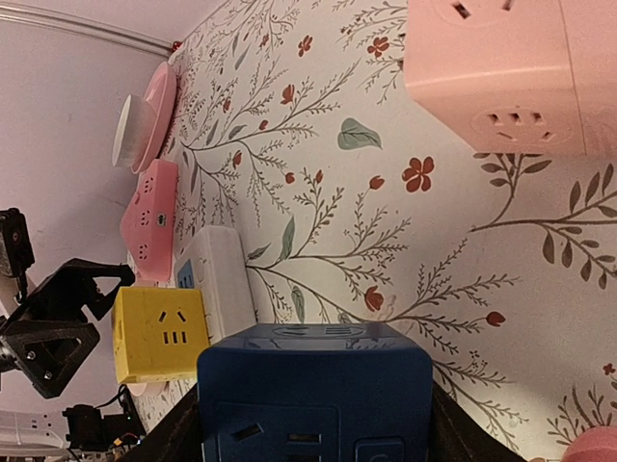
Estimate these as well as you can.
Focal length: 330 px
Centering the tool tip on the yellow cube calls for a sideways translation of 0.10 m to the left.
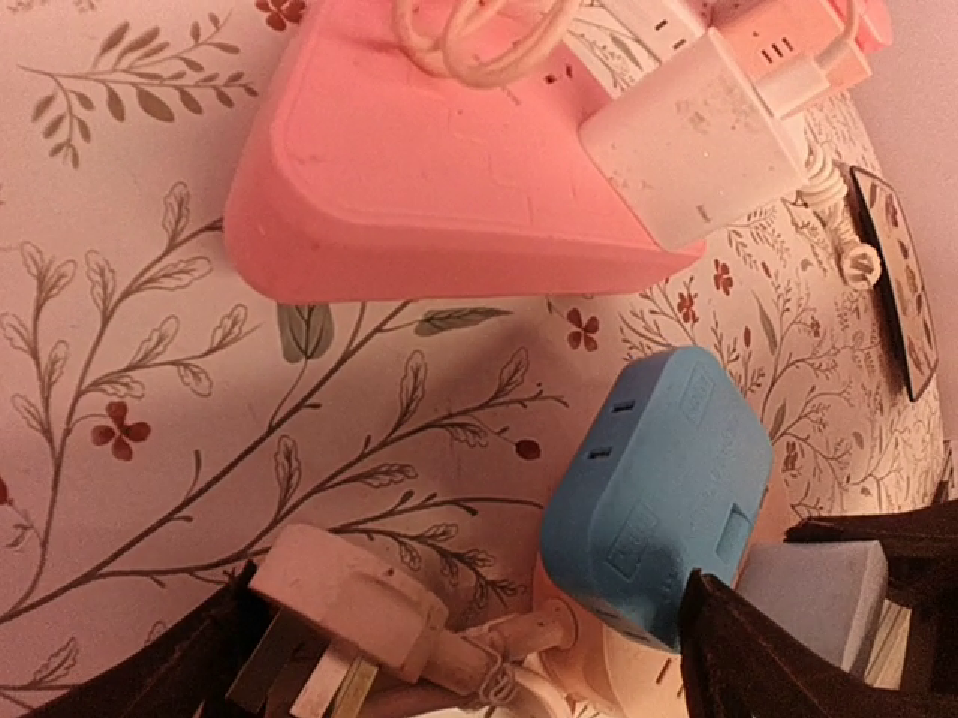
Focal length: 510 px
Centering the tool tip on the blue plug calls for a sideways translation of 0.04 m to the right.
